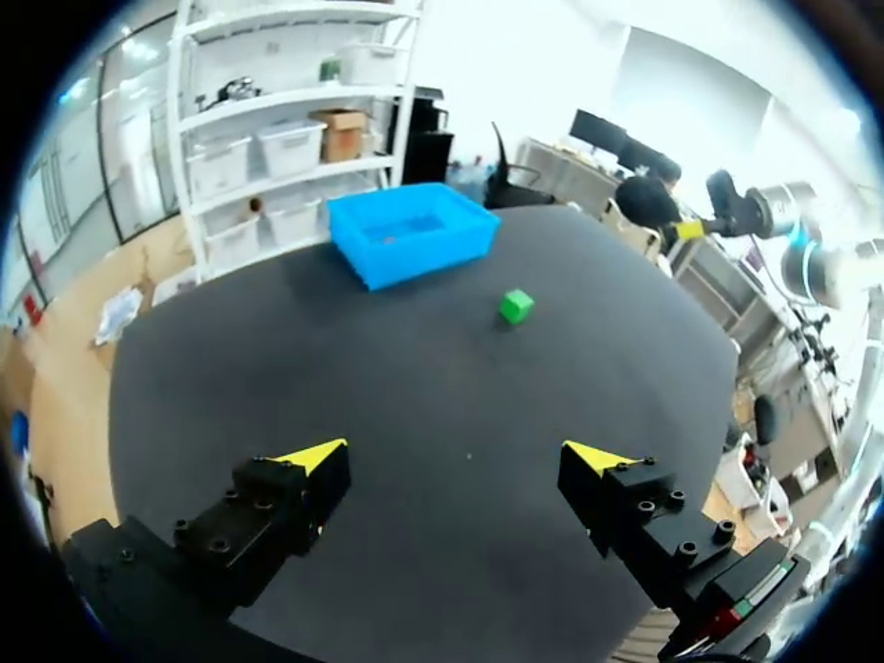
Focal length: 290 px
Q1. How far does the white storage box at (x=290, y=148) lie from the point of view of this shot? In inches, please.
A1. approx. 36.1 in

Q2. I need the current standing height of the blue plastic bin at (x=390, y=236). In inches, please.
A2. approx. 2.8 in

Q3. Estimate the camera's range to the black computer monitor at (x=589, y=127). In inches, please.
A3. approx. 86.3 in

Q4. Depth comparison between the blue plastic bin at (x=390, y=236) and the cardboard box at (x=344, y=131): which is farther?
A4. the cardboard box

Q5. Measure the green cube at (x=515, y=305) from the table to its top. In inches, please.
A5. approx. 1.1 in

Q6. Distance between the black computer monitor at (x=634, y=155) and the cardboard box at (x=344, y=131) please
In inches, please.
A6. approx. 99.8 in

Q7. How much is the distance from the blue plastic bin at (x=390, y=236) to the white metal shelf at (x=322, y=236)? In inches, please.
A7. approx. 46.6 in

